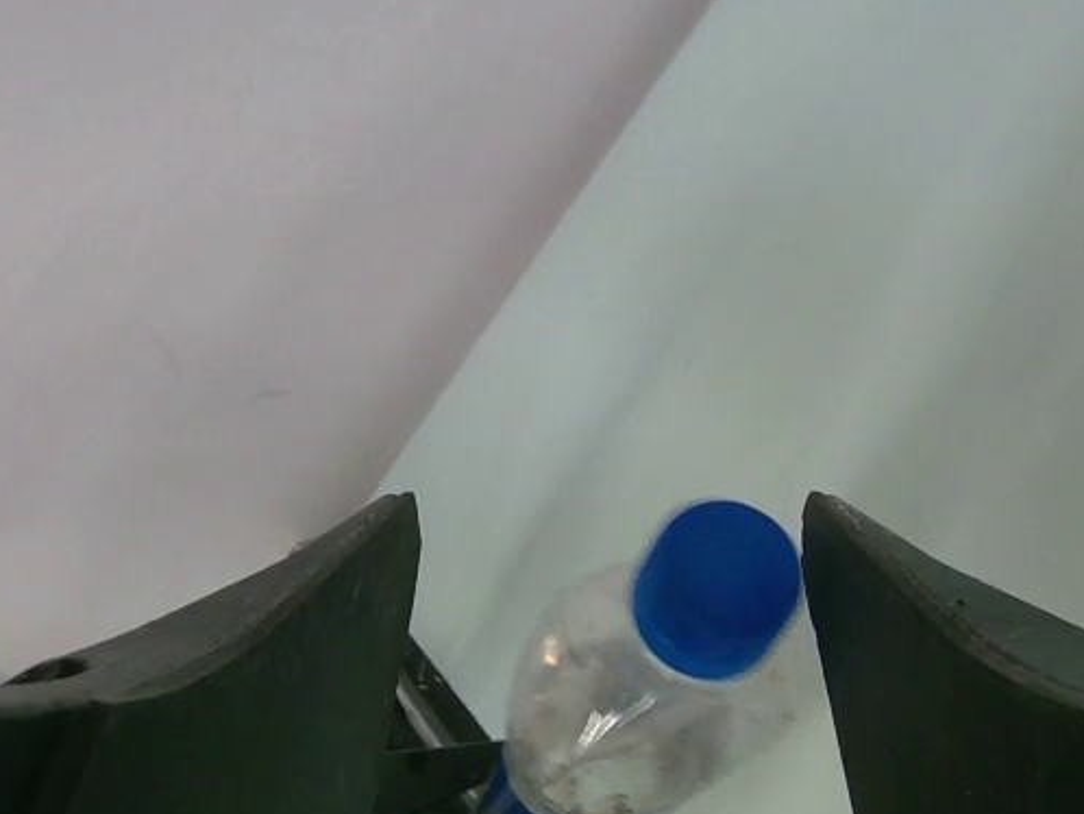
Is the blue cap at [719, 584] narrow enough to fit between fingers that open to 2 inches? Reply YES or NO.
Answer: YES
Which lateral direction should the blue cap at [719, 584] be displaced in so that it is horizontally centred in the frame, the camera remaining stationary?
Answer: left
